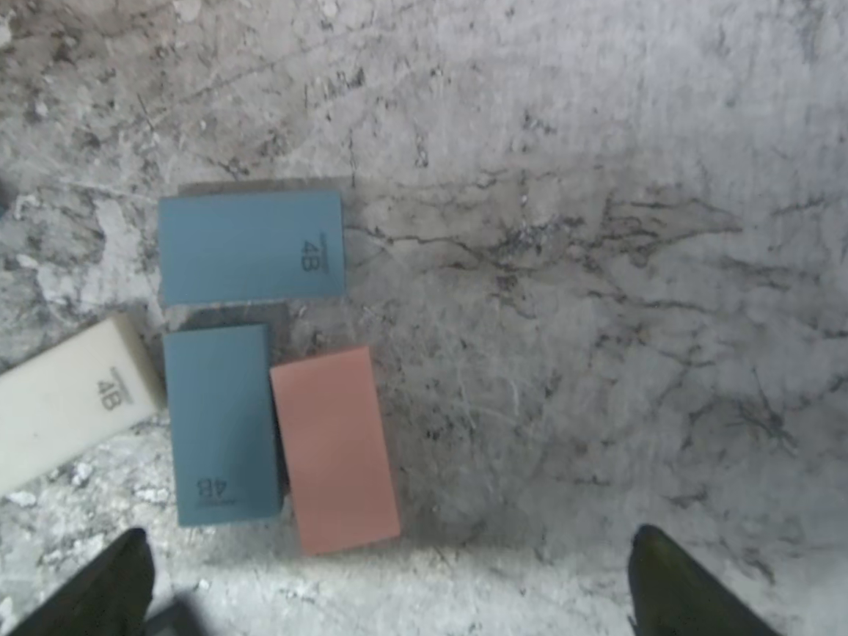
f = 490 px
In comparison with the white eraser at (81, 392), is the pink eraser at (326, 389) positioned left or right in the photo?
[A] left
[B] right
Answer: B
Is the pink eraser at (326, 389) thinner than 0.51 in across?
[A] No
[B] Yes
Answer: A
